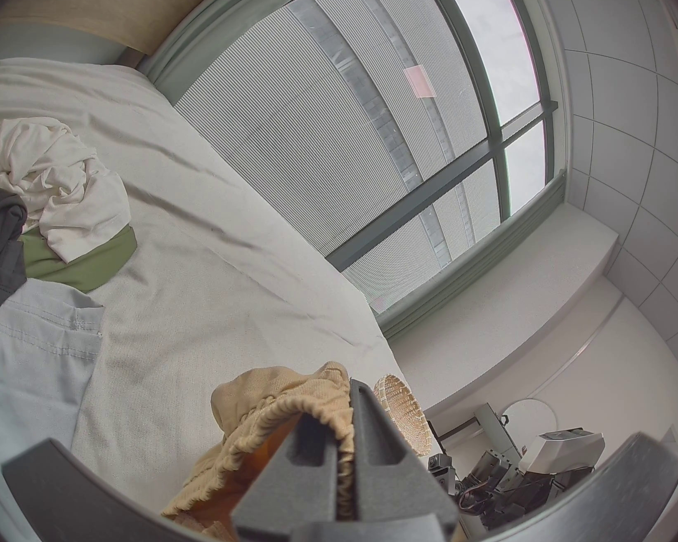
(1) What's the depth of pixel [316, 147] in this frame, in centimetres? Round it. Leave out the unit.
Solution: 110
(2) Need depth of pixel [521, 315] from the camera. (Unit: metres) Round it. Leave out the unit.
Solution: 1.55
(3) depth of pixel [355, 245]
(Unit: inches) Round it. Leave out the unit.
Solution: 59
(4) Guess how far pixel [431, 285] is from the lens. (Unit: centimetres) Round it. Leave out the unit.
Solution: 182
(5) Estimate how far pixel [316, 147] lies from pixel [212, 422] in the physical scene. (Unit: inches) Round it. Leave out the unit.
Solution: 49
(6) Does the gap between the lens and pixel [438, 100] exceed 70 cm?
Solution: Yes.
